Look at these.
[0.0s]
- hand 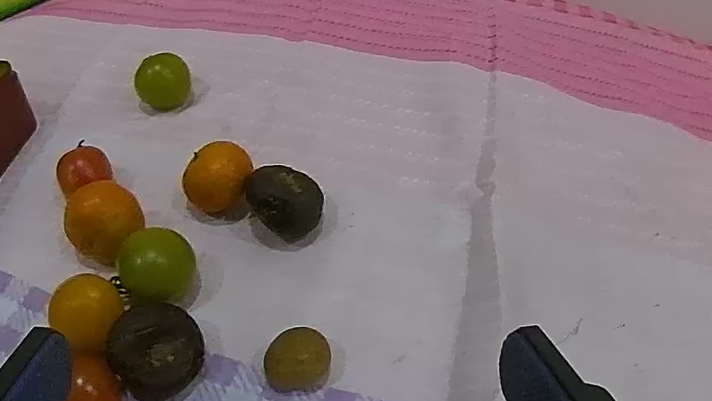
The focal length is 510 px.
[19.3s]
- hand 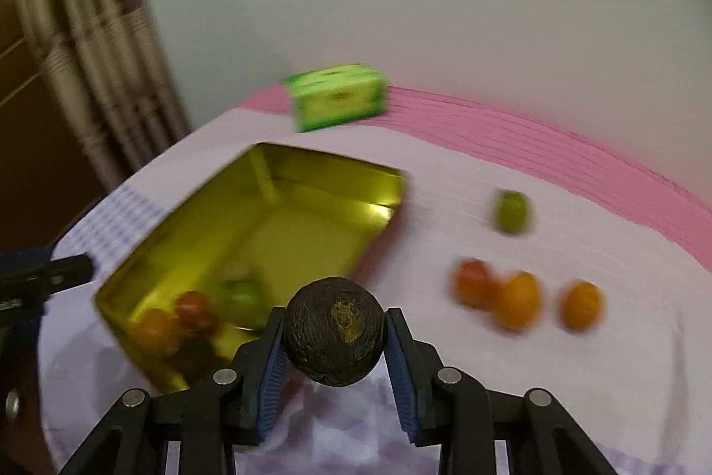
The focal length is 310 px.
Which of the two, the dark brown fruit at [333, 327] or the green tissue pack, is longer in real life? the green tissue pack
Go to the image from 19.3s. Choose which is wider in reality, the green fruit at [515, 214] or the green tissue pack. the green tissue pack
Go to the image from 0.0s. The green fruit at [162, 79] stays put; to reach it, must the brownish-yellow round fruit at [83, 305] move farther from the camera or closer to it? farther
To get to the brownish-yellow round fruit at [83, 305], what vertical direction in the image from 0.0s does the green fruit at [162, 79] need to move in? down
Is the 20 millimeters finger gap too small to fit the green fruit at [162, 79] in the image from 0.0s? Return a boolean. true
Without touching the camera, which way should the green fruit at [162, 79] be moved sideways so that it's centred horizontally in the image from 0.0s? right
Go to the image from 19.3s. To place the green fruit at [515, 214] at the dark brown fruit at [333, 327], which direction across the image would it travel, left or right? left
